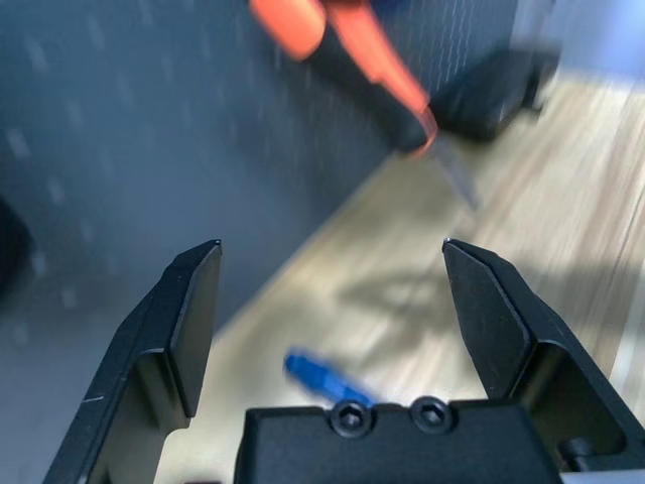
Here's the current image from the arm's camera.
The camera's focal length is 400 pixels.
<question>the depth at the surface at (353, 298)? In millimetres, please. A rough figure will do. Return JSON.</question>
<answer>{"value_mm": 327}</answer>
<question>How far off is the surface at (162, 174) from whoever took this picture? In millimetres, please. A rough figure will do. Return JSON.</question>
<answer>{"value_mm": 214}</answer>
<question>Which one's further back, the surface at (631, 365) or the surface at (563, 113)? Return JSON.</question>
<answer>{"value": "surface at (563, 113)"}</answer>
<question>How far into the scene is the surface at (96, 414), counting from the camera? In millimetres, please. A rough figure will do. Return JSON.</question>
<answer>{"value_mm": 66}</answer>
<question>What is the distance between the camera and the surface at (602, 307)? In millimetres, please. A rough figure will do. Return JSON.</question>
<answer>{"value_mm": 293}</answer>
